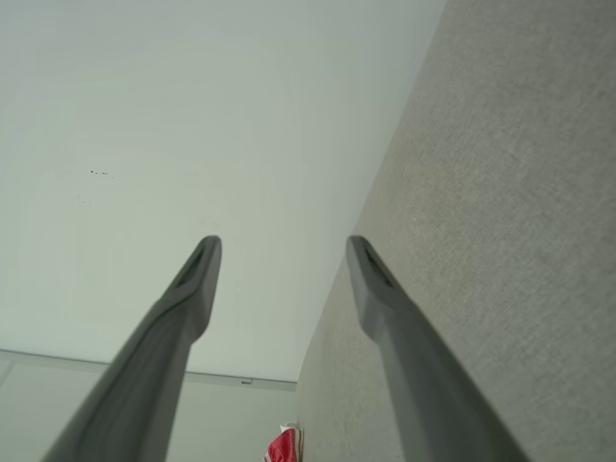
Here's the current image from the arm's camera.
Input: Find the real distance, not the image one, between the spot at column 166, row 147 and the spot at column 129, row 27. Give it in mm. Roughly is fine. Leave out the unit.
Output: 210
Input: Find the real distance, not the image one, between the spot at column 341, row 333 and the spot at column 94, row 199. Give it in mm. Roughly is fine. Leave out the unit.
Output: 615
Input: Find the real distance, not the image one, between the spot at column 486, row 37 and the spot at column 255, row 346. Give it in mm. Roughly is fine. Leave out the unit.
Output: 980
